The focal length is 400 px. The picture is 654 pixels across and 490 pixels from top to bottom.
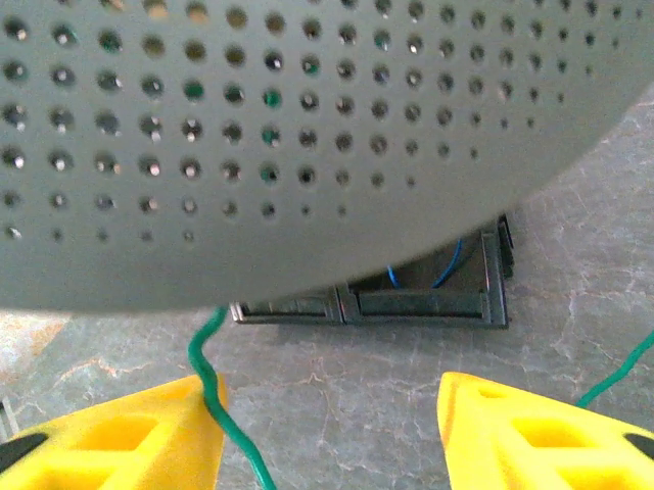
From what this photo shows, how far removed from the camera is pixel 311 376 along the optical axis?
339 millimetres

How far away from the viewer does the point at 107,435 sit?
7.1 cm

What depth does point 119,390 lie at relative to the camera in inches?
17.58

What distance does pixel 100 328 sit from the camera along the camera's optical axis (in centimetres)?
53.9

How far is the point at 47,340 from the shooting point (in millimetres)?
601

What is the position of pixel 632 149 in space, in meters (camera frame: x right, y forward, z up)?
(0.245, 0.323, 0.075)

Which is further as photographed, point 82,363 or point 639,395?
point 82,363

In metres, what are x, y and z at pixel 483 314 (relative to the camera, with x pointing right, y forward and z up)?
(0.100, 0.262, -0.048)

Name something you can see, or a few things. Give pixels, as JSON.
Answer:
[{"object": "green cable", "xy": [209, 379]}]

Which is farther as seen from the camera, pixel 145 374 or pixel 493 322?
pixel 145 374

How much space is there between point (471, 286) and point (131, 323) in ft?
1.39

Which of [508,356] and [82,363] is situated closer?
[508,356]

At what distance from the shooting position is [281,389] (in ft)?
1.13

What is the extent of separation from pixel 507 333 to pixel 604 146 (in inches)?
7.42

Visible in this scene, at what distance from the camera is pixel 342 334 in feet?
1.15

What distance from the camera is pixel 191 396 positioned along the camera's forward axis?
7.8 centimetres

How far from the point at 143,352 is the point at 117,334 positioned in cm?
7.4

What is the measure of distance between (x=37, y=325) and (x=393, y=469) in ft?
2.07
